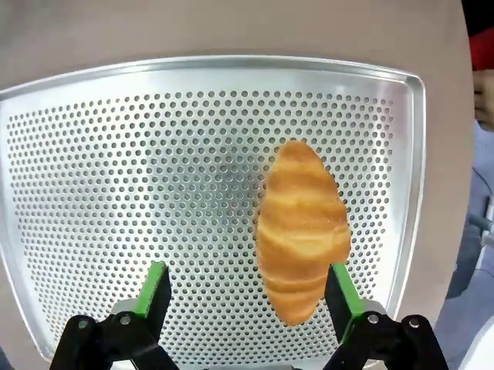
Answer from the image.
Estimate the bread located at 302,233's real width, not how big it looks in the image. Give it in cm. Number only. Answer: 6.5
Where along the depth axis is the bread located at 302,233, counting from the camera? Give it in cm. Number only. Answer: 17.3
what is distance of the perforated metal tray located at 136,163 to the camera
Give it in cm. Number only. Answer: 20.5
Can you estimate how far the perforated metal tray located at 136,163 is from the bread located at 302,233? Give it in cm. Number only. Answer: 13.5
